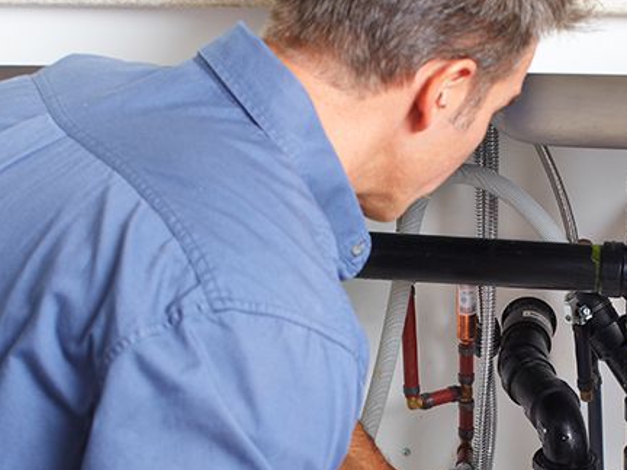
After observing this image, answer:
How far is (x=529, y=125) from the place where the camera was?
1590 millimetres

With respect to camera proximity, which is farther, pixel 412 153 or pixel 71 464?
pixel 412 153

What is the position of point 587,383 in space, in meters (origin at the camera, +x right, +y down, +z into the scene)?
(0.29, 0.16, 1.81)

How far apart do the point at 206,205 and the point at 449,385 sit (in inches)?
48.0

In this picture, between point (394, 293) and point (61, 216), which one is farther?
point (394, 293)

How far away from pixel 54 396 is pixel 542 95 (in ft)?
2.49

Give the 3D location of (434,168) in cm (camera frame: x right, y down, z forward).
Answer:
(9, -5, 120)

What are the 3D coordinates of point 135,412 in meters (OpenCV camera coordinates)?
(-0.09, 0.09, 0.90)

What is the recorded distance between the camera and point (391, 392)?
7.04 feet

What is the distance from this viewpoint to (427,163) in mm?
1191

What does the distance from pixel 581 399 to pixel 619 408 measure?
0.32 meters

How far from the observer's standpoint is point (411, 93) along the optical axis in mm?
1115

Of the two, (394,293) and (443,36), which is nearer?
(443,36)

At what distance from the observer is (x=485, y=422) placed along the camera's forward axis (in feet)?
6.24

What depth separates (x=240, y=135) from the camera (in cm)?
101

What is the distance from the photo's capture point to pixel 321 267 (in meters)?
0.98

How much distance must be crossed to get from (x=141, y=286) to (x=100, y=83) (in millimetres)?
245

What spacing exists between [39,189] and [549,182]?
1.07 metres

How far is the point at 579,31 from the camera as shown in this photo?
1518 mm

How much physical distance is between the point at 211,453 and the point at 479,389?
1017 millimetres

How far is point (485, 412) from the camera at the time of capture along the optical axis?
6.22ft

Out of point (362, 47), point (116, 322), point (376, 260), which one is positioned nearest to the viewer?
point (116, 322)

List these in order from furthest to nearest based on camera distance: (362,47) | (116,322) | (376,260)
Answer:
(376,260) > (362,47) > (116,322)
